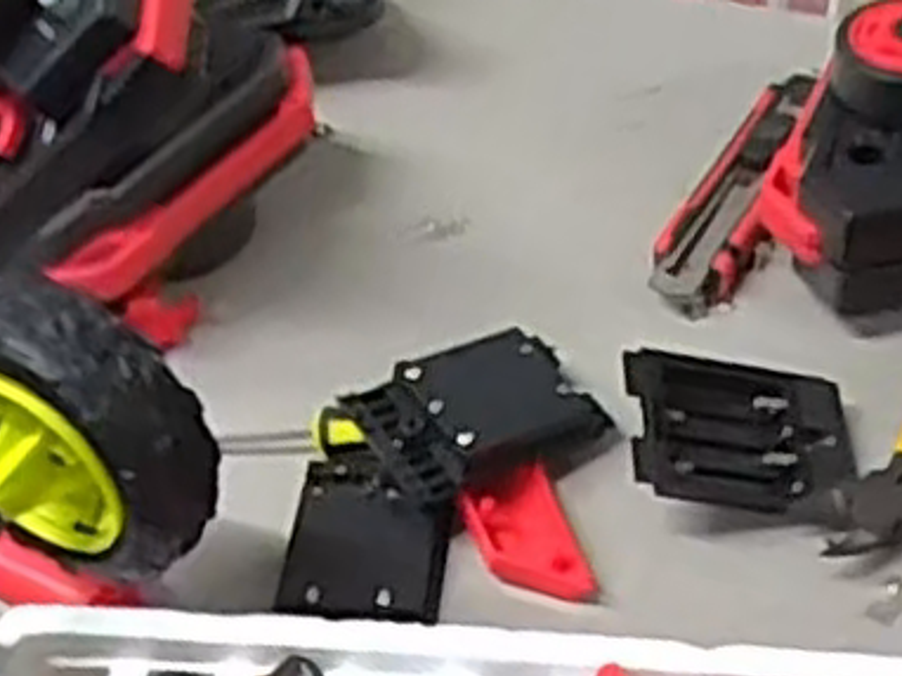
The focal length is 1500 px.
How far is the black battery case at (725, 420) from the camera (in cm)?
51.1
